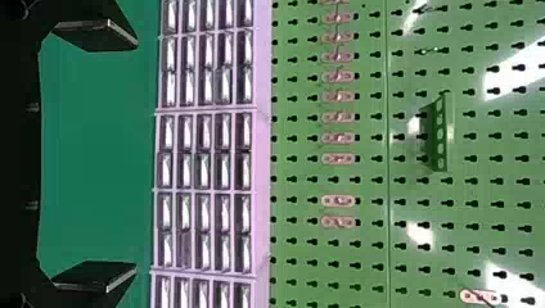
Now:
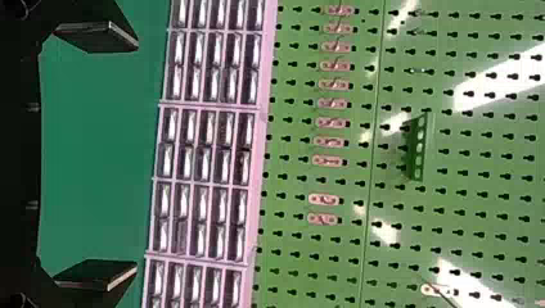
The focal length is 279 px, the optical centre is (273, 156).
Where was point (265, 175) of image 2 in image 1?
[273, 179]
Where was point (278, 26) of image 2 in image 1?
[274, 23]
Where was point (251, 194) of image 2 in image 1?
[255, 198]
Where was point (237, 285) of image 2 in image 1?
[246, 299]
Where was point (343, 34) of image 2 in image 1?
[343, 22]
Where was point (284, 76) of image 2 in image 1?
[285, 73]
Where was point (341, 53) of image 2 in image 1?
[342, 42]
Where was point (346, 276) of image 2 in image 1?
[371, 284]
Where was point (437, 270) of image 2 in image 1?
[478, 272]
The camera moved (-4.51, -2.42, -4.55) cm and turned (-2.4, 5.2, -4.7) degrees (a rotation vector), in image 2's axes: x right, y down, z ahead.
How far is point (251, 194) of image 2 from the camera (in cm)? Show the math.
Same point in image 1: (255, 198)
Lens distortion: small
Without the rotation = (255, 198) rotated by (2.4, -5.2, 4.7) degrees = (227, 184)
Parallax in x = 227 − 251 = -24 px
Pixels from centre = 227 − 273 = -46 px
Depth = (focal length × move right − pixels from centre × move ahead) / parallax = (279 × (-4.51) − (-46) × (-4.55)) / (-24) = (-1258.29 − 209.3) / (-24) = -1467.59 / (-24) = 61.1 cm
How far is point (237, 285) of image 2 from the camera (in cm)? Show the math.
Same point in image 1: (246, 299)
Lens distortion: small
Without the rotation = (246, 299) rotated by (2.4, -5.2, 4.7) degrees = (210, 283)
Parallax in x = 210 − 237 = -27 px
Pixels from centre = 210 − 273 = -63 px
Depth = (focal length × move right − pixels from centre × move ahead) / parallax = (279 × (-4.51) − (-63) × (-4.55)) / (-27) = (-1258.29 − 286.65) / (-27) = -1544.94 / (-27) = 57.2 cm
